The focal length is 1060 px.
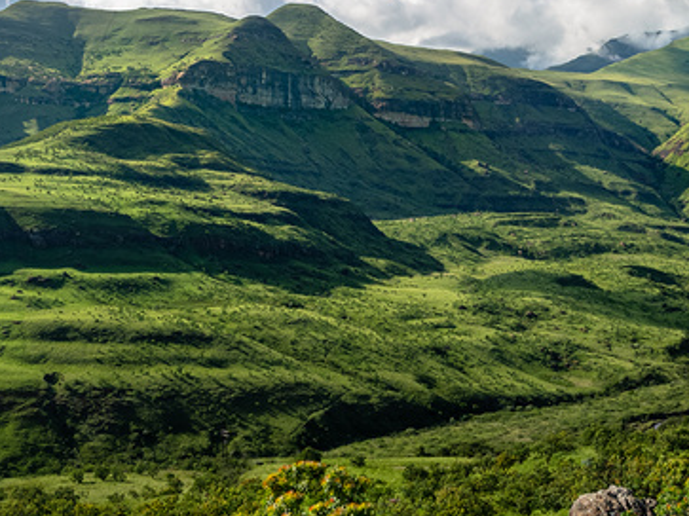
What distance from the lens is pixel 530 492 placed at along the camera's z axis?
57.6 metres

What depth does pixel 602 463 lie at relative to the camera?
217 ft

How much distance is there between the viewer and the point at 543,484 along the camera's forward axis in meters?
60.4

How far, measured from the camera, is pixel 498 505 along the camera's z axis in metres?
53.8

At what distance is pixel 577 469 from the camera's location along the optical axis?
64.2 metres
